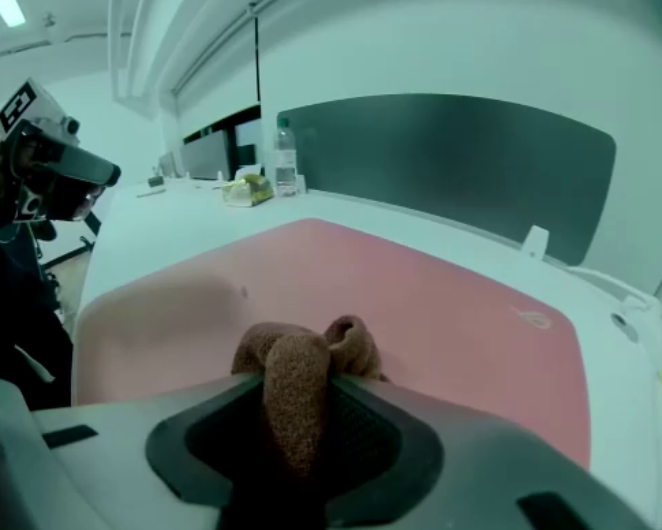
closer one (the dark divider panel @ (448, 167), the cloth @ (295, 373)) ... The cloth.
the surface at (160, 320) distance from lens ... 15.0 centimetres.
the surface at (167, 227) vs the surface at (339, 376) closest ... The surface at (339, 376).
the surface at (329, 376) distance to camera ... 9.7 centimetres.
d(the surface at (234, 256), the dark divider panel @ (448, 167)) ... 41.7 centimetres.
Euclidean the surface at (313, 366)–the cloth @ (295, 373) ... 0.9 centimetres.
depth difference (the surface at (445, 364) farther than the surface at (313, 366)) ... 4.9 centimetres.
